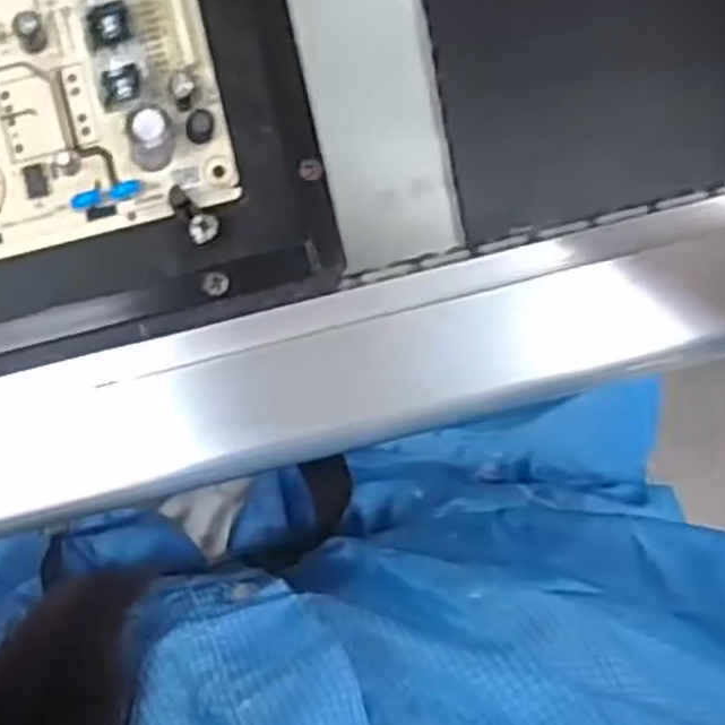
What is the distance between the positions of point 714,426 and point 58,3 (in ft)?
3.511

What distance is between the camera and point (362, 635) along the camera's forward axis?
0.800 ft

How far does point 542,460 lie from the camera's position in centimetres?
49.2

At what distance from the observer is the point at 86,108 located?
0.269 meters

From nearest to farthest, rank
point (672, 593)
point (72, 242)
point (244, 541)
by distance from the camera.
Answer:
point (72, 242) < point (672, 593) < point (244, 541)

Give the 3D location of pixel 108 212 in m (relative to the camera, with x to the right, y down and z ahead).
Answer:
(-0.080, -0.046, 0.269)

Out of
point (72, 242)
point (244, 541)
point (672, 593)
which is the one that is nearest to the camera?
point (72, 242)

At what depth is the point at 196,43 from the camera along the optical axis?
273 mm

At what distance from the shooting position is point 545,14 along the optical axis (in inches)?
16.11

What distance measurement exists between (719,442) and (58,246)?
106.9 cm

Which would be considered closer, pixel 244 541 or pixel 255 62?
pixel 255 62

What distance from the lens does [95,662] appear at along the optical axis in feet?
0.739

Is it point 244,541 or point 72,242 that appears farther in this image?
point 244,541

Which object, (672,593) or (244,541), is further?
(244,541)

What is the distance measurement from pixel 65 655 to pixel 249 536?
0.183 meters

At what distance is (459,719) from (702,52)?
12.39 inches

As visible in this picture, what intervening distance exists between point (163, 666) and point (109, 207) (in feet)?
0.456

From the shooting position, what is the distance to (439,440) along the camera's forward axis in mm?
460

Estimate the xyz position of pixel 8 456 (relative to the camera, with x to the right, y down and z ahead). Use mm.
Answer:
(-210, 56, 490)

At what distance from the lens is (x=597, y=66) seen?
419mm

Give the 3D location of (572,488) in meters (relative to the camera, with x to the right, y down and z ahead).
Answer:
(0.102, 0.067, 0.477)

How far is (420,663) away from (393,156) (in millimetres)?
241

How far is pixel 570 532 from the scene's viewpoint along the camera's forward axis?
0.328m
